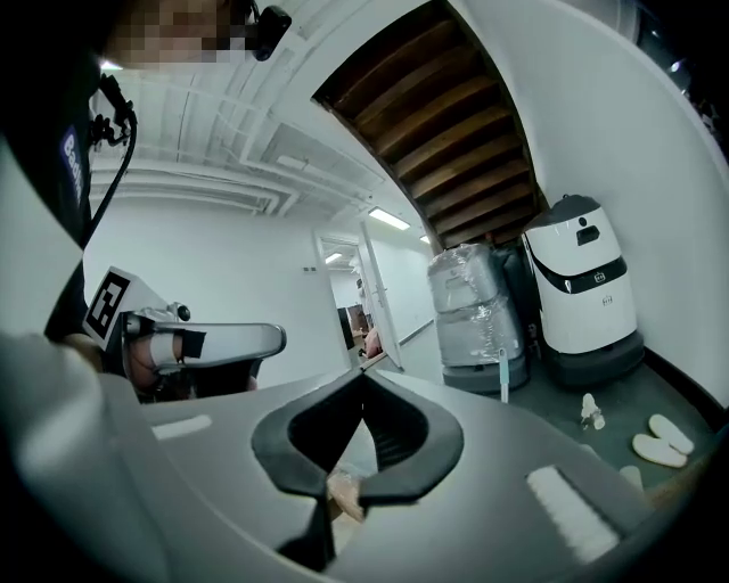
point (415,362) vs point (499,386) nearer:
Point (499,386)
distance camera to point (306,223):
226 centimeters
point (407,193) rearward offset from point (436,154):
34 centimeters
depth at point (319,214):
249 centimeters
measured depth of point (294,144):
136 centimeters
